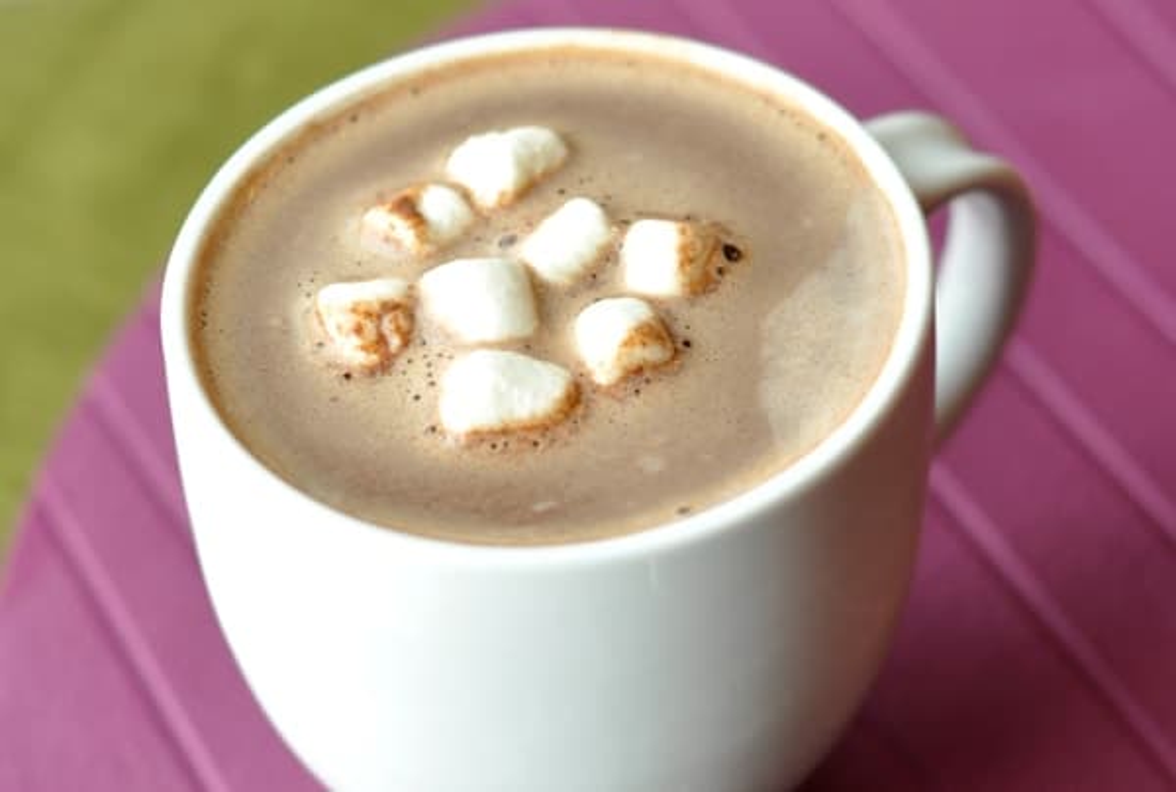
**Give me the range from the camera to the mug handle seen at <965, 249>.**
~0.376 m

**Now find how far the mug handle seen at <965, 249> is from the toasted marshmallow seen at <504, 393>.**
~0.086 m

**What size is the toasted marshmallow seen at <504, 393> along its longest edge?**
~0.014 m

